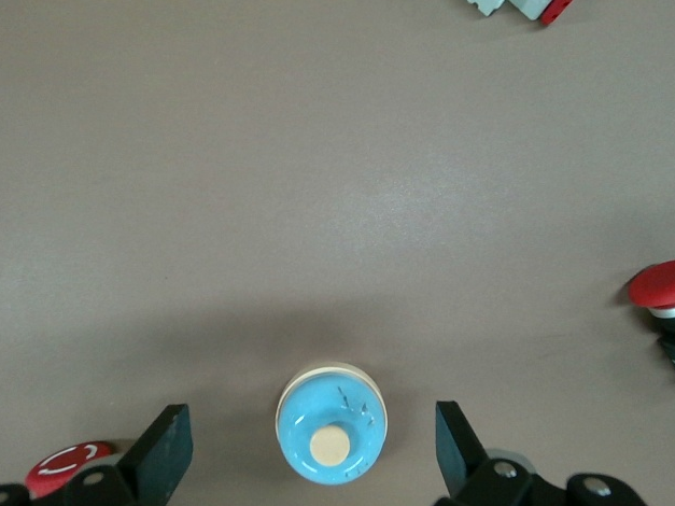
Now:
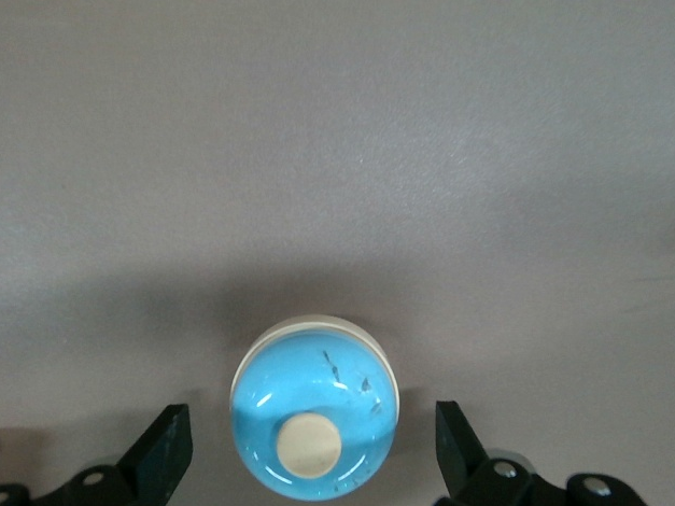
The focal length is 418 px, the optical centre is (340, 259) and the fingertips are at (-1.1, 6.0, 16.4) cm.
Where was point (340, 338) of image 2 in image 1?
[347, 377]
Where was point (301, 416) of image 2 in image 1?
[324, 427]
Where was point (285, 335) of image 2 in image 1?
[312, 376]
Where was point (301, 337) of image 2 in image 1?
[322, 377]
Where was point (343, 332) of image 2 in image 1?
[349, 373]
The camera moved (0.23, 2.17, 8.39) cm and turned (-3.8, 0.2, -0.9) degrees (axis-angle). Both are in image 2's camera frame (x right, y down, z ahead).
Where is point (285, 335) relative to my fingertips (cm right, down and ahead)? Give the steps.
Match in image 1: (312, 376)
Lens distortion: small
With the camera's turn undone = (312, 376) rotated by (3.8, -0.2, 0.9) degrees = (309, 346)
Disparity in x = 309 − 285 = 24 px
Pixels from centre = 309 − 340 = -31 px
Depth = (focal length × move right − pixels from centre × move ahead) ÷ disparity = (418 × 0.23 − (-31) × 8.39) ÷ 24 = (96.14 − (-260.09)) ÷ 24 = 356.23 ÷ 24 = 14.8 cm
Right of the camera = (x − centre x) × depth ÷ focal length = (285 − 340) × 14.8 ÷ 418 = -1.9 cm
Down from the camera = (y − centre y) × depth ÷ focal length = (335 − 259) × 14.8 ÷ 418 = 2.7 cm
From the fingertips = (right, down, depth) − fingertips = (-1.9, 2.7, 14.8) − (-1.1, 6.0, 16.4) = (-0.8, -3.3, -1.6) cm
Between the fingers? no
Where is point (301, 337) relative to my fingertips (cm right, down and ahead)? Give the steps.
Match in image 1: (322, 377)
Lens distortion: small
With the camera's turn undone = (322, 377) rotated by (3.8, -0.2, 0.9) degrees = (319, 347)
Disparity in x = 319 − 301 = 18 px
Pixels from centre = 319 − 340 = -21 px
Depth = (focal length × move right − pixels from centre × move ahead) ÷ disparity = (418 × 0.23 − (-21) × 8.39) ÷ 18 = (96.14 − (-176.19)) ÷ 18 = 272.33 ÷ 18 = 15.1 cm
Right of the camera = (x − centre x) × depth ÷ focal length = (301 − 340) × 15.1 ÷ 418 = -1.4 cm
Down from the camera = (y − centre y) × depth ÷ focal length = (337 − 259) × 15.1 ÷ 418 = 2.8 cm
From the fingertips = (right, down, depth) − fingertips = (-1.4, 2.8, 15.1) − (-1.1, 6.0, 16.4) = (-0.3, -3.2, -1.3) cm
Between the fingers? no
